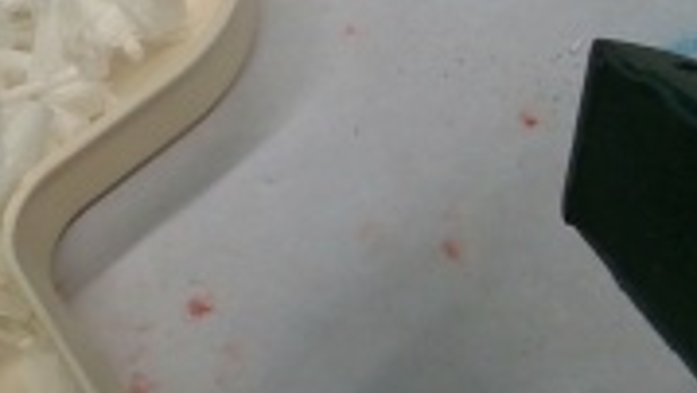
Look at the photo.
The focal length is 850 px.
In terms of depth, which comes first from the camera: the spot at (200, 5) or the spot at (465, 219)?
(a) the spot at (200, 5) (b) the spot at (465, 219)
(b) the spot at (465, 219)

camera distance: the spot at (305, 336) less than the spot at (251, 95)?
(a) No (b) Yes
(b) Yes

What's the depth of the spot at (558, 169) in this frame?
(a) 15cm (b) 7cm
(a) 15cm

